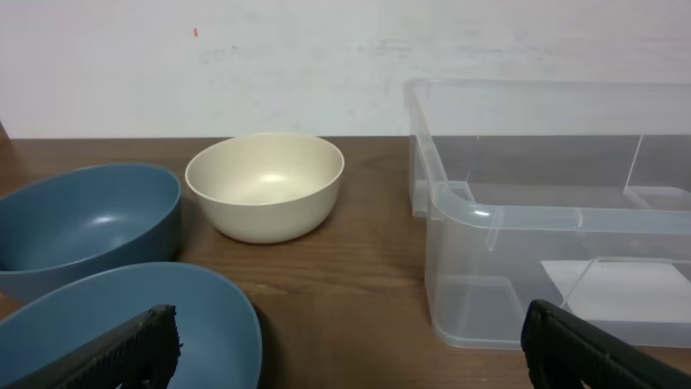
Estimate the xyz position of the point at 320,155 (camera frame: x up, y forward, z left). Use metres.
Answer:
(0.046, 0.427, 0.030)

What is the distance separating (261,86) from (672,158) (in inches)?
21.98

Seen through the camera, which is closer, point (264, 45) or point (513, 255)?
point (513, 255)

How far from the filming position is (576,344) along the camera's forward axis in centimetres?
7.1

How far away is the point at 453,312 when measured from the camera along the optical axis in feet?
0.827

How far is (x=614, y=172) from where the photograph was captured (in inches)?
17.81

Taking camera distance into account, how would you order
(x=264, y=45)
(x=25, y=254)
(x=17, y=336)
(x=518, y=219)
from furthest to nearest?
(x=264, y=45)
(x=25, y=254)
(x=17, y=336)
(x=518, y=219)

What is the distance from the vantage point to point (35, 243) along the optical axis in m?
0.341

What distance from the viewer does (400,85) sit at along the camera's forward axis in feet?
1.842

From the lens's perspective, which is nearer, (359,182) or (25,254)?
(25,254)

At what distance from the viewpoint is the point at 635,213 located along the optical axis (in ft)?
0.641

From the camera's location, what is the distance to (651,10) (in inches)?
19.88

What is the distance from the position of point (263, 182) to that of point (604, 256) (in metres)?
0.357

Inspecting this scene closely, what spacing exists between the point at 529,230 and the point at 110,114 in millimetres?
641

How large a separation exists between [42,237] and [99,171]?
8.2 cm

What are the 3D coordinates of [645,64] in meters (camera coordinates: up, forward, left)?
(0.197, 0.542, -0.453)

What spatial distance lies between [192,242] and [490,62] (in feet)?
1.586

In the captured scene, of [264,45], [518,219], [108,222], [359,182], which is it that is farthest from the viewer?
[264,45]

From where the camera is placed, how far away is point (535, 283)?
0.748 feet

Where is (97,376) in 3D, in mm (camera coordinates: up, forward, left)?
(-33, 65, 45)

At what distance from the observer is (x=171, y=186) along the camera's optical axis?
1.168ft

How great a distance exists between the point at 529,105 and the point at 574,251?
25.8 centimetres

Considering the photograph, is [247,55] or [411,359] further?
[247,55]
